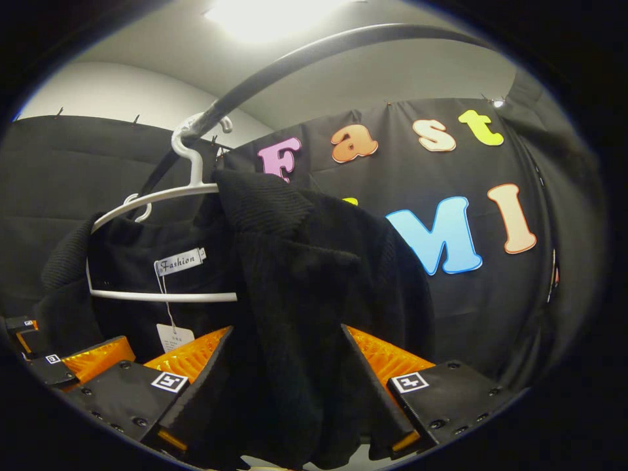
How much farther from the viewer is the spot at (184, 162) than the spot at (164, 229)? Answer in cm. Digits only. Answer: 84.4
Could you work out the distance between the spot at (337, 373) and the spot at (238, 237)? Answer in cm. Digits only. Answer: 12.1
How far is the spot at (245, 127) from me, looking through this camera? Answer in cm. Digits only. Answer: 214.3
Judge whether the spot at (141, 353) lies more than 29 cm away from the camera. Answer: No
Where along the depth axis is the spot at (283, 218), counting from the camera? Answer in cm. Digits only. Answer: 12.3
